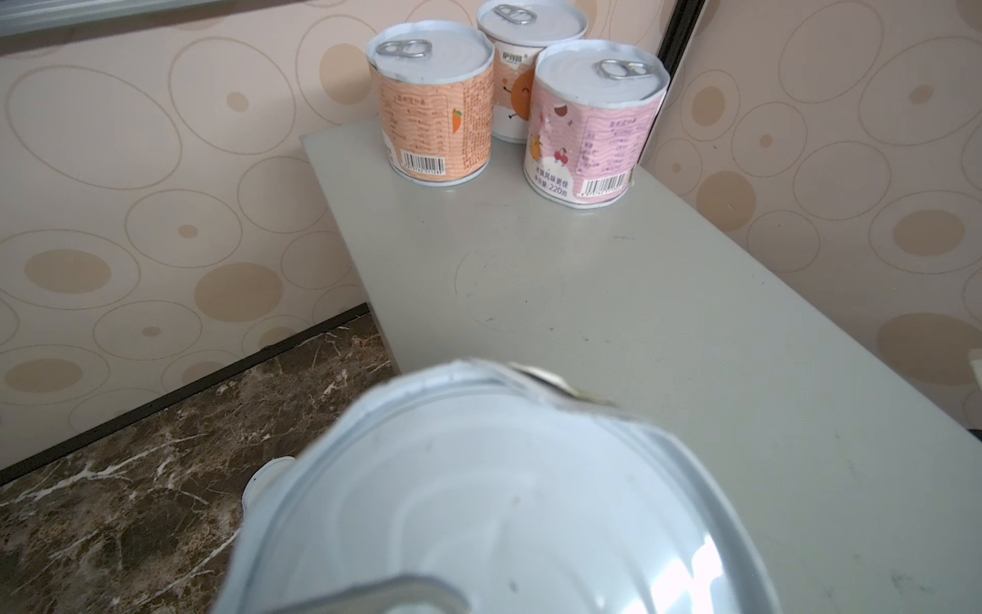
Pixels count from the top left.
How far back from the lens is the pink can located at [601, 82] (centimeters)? Its depth is about 18.9cm.
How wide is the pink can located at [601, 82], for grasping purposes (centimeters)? Something like 6.8cm.
